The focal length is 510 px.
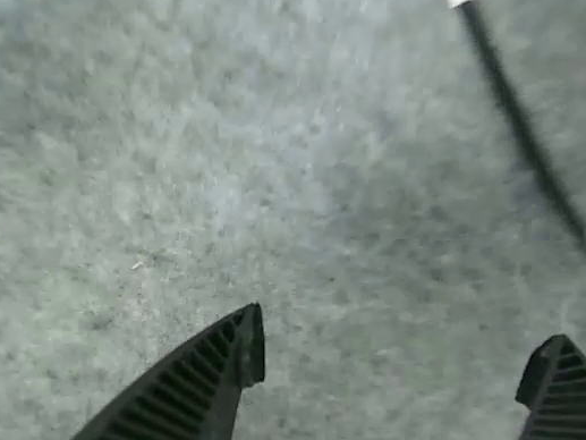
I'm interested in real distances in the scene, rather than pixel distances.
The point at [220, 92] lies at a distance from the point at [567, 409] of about 13.0 centimeters.
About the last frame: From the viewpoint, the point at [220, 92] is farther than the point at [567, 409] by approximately 7.6 centimeters.
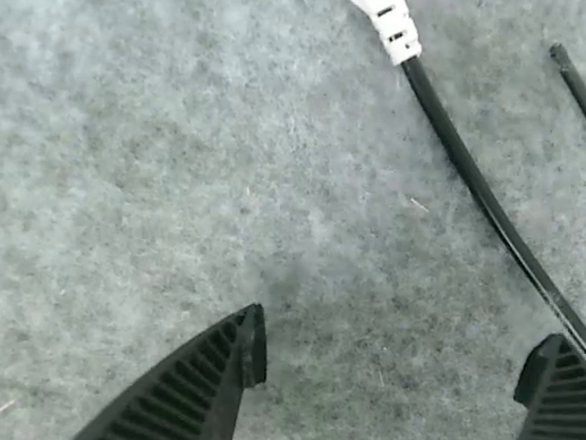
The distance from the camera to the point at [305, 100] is 14.6 centimeters.
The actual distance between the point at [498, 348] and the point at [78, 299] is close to 12.1 centimeters.
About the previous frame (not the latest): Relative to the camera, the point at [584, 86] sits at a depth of 18.0 centimeters.
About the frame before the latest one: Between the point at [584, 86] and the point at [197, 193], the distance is 13.8 centimeters.
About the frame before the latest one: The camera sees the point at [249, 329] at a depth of 11.6 centimeters.
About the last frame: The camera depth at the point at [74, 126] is 13.2 centimeters.
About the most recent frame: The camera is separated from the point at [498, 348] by 15.6 centimeters.
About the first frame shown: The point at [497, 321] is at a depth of 19.3 centimeters.
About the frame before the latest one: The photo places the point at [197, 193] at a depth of 17.4 centimeters.
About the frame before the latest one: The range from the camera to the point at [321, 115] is 17.3 centimeters.
